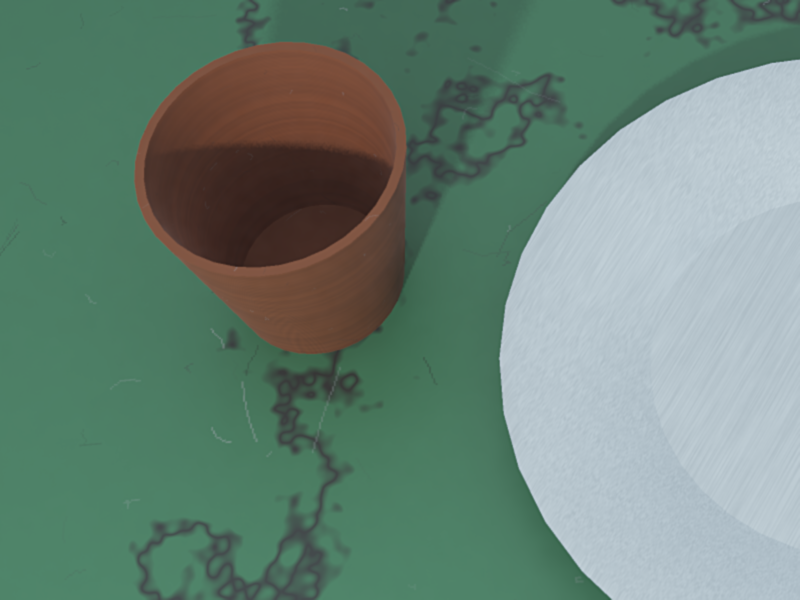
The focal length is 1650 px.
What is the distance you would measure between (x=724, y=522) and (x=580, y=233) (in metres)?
0.107

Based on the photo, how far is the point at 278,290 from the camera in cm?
49.2

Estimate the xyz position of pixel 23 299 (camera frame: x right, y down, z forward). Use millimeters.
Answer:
(-133, 0, 582)

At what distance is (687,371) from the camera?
52.4 centimetres

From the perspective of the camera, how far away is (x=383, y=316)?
550mm

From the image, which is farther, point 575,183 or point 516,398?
point 575,183

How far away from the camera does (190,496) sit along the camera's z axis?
53.5 cm

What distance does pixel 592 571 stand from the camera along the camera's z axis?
19.03 inches

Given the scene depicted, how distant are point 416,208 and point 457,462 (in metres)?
0.097

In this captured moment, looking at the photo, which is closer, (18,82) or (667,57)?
(667,57)

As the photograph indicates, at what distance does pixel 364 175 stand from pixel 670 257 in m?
0.105

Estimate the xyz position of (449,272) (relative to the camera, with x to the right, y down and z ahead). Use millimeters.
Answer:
(17, -9, 559)

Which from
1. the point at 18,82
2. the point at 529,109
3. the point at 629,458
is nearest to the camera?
the point at 629,458

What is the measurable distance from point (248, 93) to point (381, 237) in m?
0.072

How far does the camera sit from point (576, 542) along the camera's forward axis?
48.8cm

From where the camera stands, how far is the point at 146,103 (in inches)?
24.18

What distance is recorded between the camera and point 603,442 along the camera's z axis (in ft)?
1.671

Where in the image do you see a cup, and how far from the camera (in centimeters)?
[283,191], 56.8 centimeters
